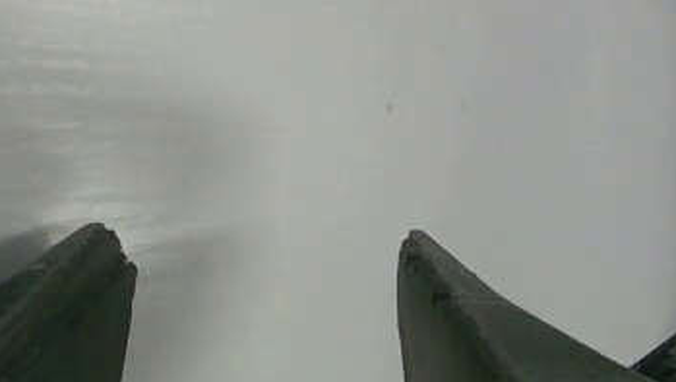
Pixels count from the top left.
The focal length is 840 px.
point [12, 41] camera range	13.8cm.
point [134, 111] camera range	16.2cm.
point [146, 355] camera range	17.3cm.
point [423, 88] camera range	24.9cm.
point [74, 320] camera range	11.0cm.
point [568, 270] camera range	36.3cm.
